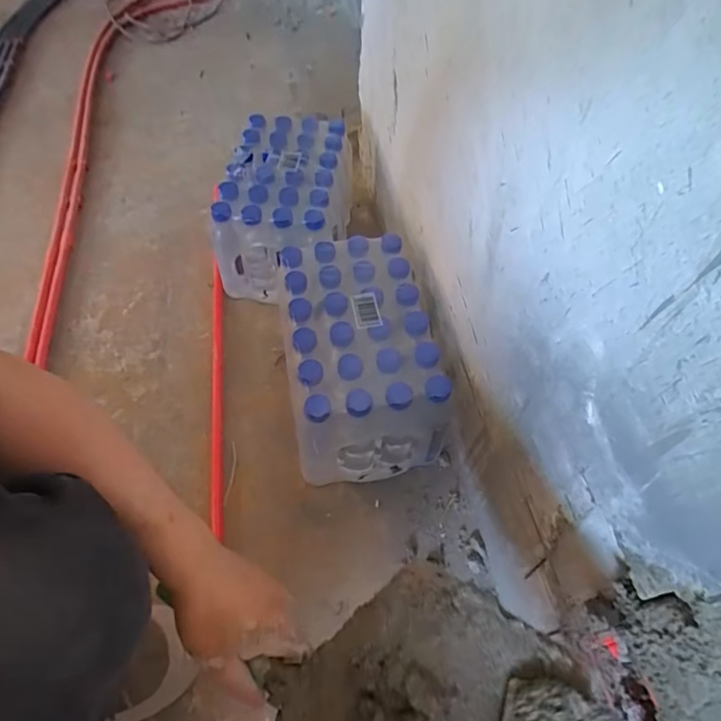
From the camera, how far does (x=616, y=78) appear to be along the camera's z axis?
0.293m

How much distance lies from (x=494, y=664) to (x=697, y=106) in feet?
1.144

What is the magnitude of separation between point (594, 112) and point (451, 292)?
338 mm

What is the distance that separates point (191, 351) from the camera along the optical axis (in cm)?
84.9

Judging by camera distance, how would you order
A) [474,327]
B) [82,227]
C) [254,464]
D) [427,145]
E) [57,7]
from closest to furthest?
1. [474,327]
2. [427,145]
3. [254,464]
4. [82,227]
5. [57,7]

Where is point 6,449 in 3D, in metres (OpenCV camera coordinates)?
(-0.242, 0.061, 0.344)

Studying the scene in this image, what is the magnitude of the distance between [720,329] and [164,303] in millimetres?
861

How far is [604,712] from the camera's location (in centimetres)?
31.7

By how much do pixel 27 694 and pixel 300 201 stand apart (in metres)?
0.696

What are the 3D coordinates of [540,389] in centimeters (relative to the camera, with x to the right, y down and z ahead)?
(16.2, 2.6, 45.3)

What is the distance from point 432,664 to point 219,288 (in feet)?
2.328

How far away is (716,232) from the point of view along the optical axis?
24.3 cm

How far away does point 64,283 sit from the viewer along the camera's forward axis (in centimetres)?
95.6

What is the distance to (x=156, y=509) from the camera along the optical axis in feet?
1.248

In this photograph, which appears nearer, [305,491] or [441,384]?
[441,384]

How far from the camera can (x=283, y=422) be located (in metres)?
0.766

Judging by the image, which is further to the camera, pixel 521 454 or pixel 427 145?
pixel 427 145

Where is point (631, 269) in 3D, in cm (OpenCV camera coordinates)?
(16.5, -5.6, 30.7)

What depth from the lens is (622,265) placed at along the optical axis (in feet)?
1.029

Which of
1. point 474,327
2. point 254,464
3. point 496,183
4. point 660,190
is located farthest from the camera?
point 254,464

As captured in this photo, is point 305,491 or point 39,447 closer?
point 39,447

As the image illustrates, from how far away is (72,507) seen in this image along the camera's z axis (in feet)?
0.992

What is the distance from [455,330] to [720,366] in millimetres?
423
